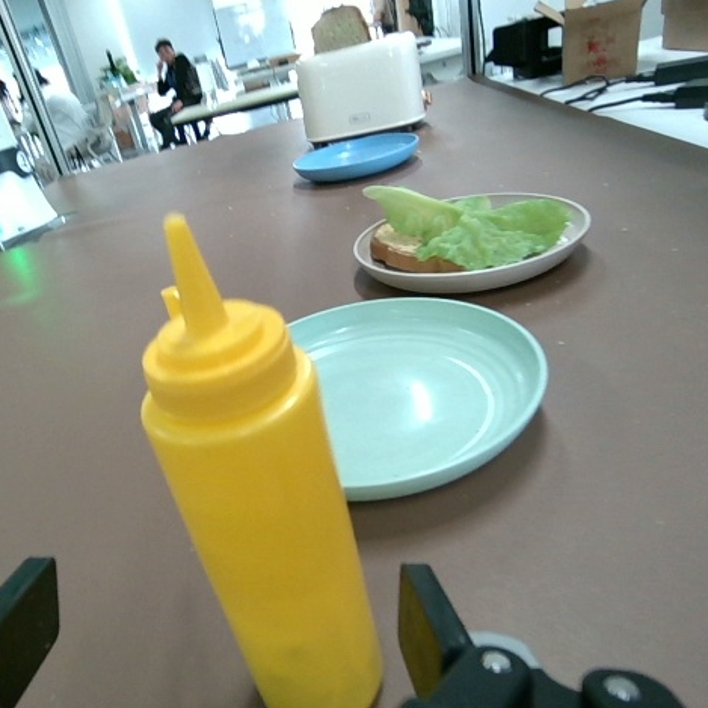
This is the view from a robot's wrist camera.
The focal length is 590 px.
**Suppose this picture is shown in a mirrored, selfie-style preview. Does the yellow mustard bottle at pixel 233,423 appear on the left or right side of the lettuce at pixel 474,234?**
right

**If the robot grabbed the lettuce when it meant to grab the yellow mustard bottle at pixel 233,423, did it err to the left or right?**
right

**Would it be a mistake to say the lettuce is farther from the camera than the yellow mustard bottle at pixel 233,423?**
no

